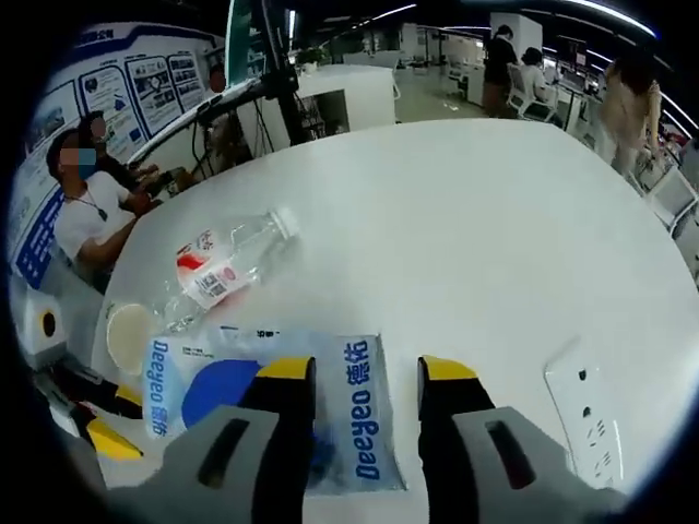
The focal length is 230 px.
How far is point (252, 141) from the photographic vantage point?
4.684 ft

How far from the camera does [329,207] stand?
0.810 ft

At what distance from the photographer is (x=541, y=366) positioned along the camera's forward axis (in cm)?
11.4

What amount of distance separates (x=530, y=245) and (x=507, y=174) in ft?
0.446

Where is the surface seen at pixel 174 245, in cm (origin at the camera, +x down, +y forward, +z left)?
(-1.4, 25.2, 27.1)

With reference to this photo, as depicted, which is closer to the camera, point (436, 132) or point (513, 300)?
point (513, 300)

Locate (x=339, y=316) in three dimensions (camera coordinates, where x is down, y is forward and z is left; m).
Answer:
(0.045, 0.165, 0.016)

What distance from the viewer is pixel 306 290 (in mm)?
183

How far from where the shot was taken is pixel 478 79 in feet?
7.822

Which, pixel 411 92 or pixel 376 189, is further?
pixel 411 92

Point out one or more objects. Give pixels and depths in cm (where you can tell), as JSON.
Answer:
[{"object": "white socket plate", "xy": [584, 420]}, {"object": "pack", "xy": [224, 393], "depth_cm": 12.0}, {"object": "bottle", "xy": [218, 273], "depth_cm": 15.5}]

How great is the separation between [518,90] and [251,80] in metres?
2.574

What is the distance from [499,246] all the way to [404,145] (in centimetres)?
22.6

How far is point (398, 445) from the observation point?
0.335 ft

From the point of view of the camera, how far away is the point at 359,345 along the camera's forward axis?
134mm

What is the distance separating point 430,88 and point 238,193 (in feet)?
14.615

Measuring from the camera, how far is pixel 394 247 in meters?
0.201

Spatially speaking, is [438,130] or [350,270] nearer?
[350,270]
